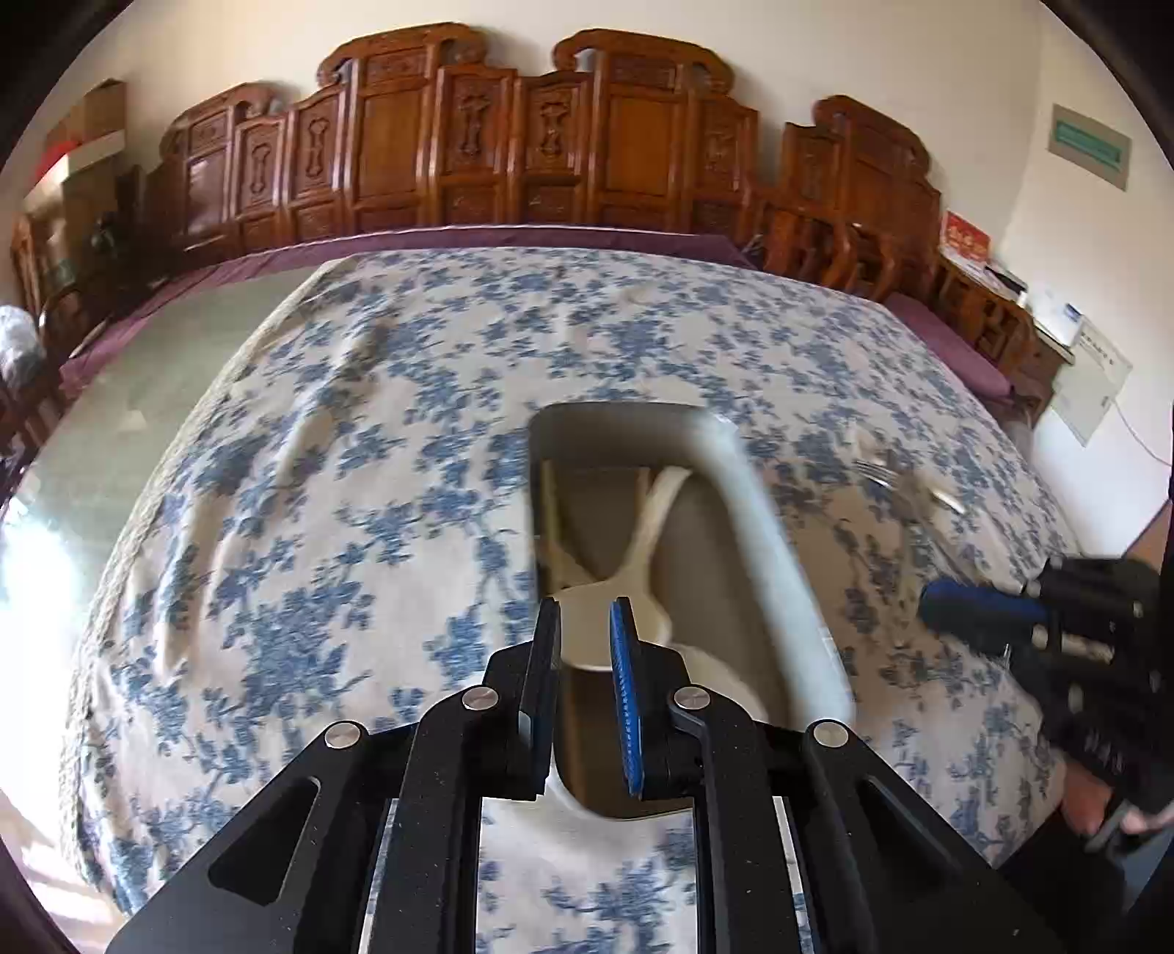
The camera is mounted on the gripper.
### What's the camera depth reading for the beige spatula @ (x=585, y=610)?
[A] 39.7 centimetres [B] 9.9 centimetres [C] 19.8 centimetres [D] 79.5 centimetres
C

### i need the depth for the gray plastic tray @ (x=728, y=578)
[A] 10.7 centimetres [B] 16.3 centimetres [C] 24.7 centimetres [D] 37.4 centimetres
C

